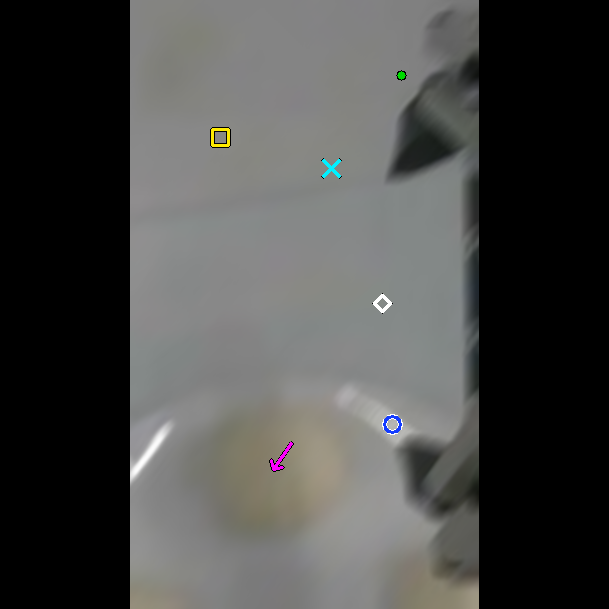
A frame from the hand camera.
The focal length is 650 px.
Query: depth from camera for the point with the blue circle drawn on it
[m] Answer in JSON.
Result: {"value_m": 0.417}
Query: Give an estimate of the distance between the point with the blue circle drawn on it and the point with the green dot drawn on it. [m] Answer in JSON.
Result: {"value_m": 0.298}
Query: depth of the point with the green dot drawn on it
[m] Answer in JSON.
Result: {"value_m": 0.547}
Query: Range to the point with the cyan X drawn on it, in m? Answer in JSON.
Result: {"value_m": 0.601}
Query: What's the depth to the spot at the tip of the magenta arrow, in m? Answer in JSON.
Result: {"value_m": 0.407}
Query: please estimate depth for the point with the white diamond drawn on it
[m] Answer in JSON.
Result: {"value_m": 0.515}
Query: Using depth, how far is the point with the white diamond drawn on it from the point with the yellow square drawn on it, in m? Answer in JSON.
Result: {"value_m": 0.200}
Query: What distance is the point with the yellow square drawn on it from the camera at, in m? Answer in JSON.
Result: {"value_m": 0.557}
